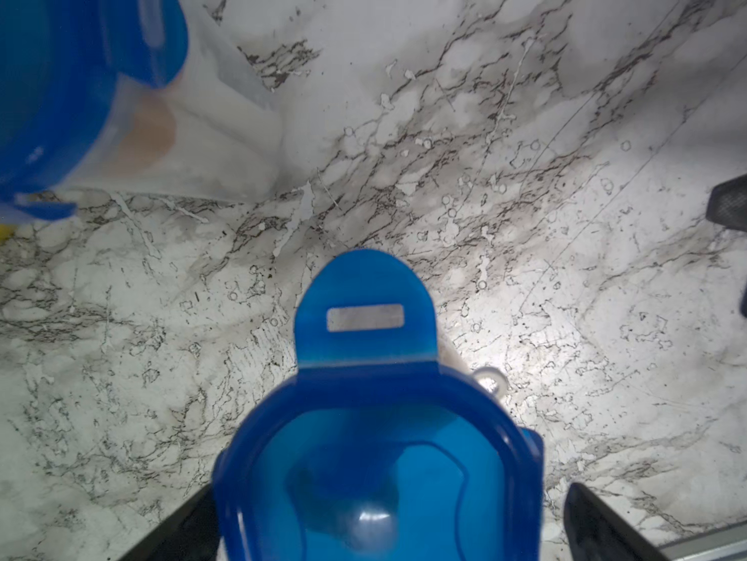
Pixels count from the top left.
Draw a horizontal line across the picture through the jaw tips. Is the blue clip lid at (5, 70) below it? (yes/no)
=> No
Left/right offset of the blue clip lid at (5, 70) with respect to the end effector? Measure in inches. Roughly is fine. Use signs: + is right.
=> -3
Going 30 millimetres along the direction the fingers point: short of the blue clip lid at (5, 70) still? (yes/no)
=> No
